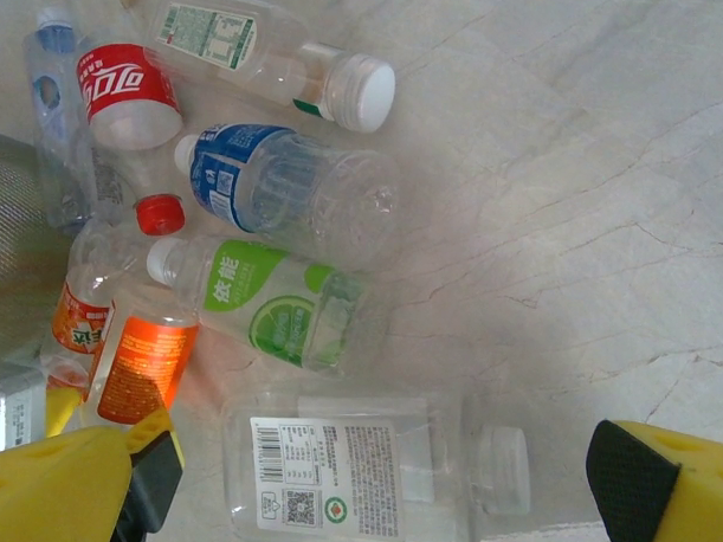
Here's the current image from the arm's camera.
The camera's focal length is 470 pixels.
**Question:** Find the real distance, not the image one, between the spot at (433, 368) and the spot at (247, 149).
**Answer:** Approximately 16.3 centimeters.

**Question:** If I'm looking through this camera, how far away is the spot at (122, 301)?
**Answer:** That's 28.9 centimeters.

**Question:** how much behind the spot at (318, 281) is the spot at (20, 223)
**Answer:** It's 9.2 centimeters deeper.

**Question:** What's the range from the camera to the spot at (247, 149)?
**Answer:** The camera is 25.6 centimeters from the spot at (247, 149).

**Question:** Which lies at the greater depth: the spot at (433, 368) or the spot at (697, 527)?
**Answer:** My answer is the spot at (433, 368).

